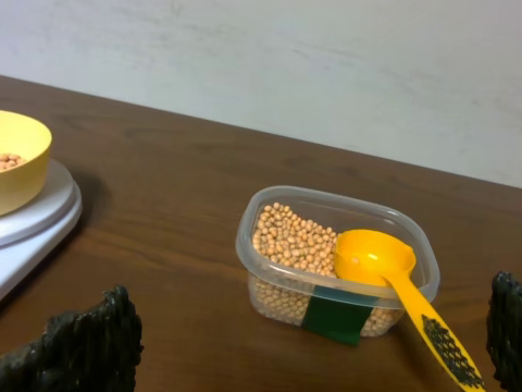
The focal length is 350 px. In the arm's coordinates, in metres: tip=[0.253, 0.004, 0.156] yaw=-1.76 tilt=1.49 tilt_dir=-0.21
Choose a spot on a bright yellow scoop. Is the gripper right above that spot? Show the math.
Bright yellow scoop: at (376, 259)
Where the gripper would land: below the picture
Gap right in the picture ≈ 0.079 m
Gap up in the picture ≈ 0.158 m
Picture right, in the arm's axes = (cos(yaw), sin(yaw)) = (cos(-1.76), sin(-1.76)) = (-0.188, -0.982)
Picture up, in the arm's axes = (-sin(yaw), cos(yaw)) = (0.982, -0.188)
Move = gap right · picture right + gap up · picture up = 0.079 · (-0.188, -0.982) + 0.158 · (0.982, -0.188) = (0.140, -0.107) m
Goal = tip + move = (0.253, 0.004) + (0.140, -0.107) = (0.393, -0.103) m
Distance to move = √(0.140² + (-0.107)²) = 0.176 m
Lined up (within 0.02 m)? 0.176 ≥ 0.02, so no
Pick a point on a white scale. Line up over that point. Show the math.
White scale: at (7, 243)
Where the gripper would land: below the picture
Gap right in the picture ≈ -0.202 m
Gap up in the picture ≈ 0.145 m
Picture right, in the arm's axes = (cos(yaw), sin(yaw)) = (cos(-1.76), sin(-1.76)) = (-0.188, -0.982)
Picture up, in the arm's axes = (-sin(yaw), cos(yaw)) = (0.982, -0.188)
Move = gap right · picture right + gap up · picture up = -0.202 · (-0.188, -0.982) + 0.145 · (0.982, -0.188) = (0.180, 0.171) m
Goal = tip + move = (0.253, 0.004) + (0.180, 0.171) = (0.433, 0.175) m
Distance to move = √(0.180² + 0.171²) = 0.248 m
Lined up before the move (within 0.02 m)? 0.248 ≥ 0.02, so no
